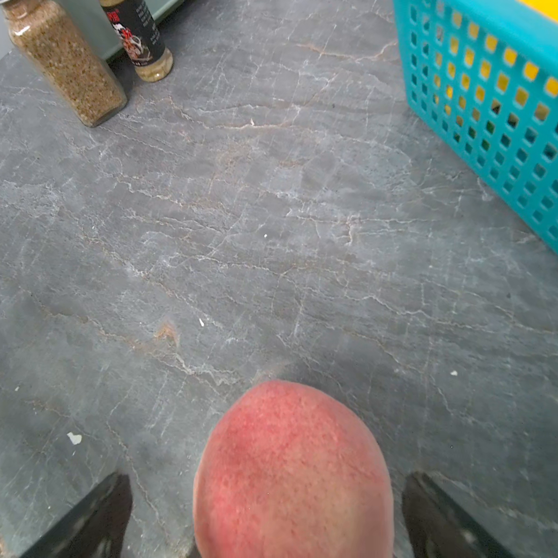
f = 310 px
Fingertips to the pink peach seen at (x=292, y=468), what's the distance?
14 mm
